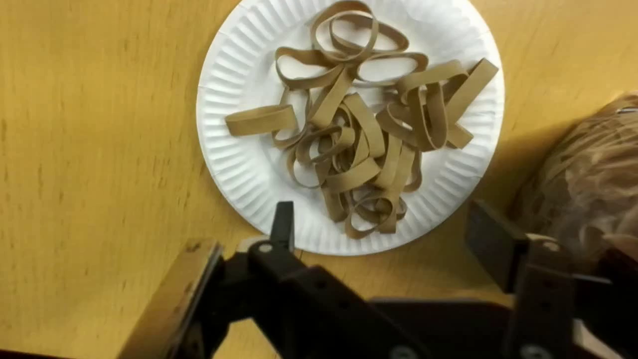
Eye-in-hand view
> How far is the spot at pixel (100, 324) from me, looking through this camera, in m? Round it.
0.36 m
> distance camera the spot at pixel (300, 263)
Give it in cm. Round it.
11 cm
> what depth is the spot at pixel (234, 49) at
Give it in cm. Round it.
25 cm
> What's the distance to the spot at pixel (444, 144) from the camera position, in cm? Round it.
27 cm
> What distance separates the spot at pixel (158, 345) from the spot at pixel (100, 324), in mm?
343 mm
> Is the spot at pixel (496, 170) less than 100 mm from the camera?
no
